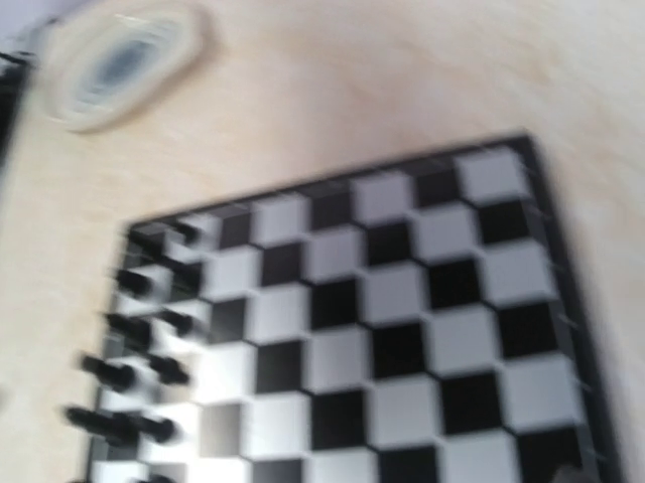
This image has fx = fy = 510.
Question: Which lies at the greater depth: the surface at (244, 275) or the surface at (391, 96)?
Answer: Looks like the surface at (391, 96).

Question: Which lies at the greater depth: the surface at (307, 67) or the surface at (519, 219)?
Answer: Looks like the surface at (307, 67).

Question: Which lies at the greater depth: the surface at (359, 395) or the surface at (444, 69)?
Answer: Looks like the surface at (444, 69).

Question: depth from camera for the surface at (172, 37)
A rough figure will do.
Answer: Its depth is about 496 millimetres.

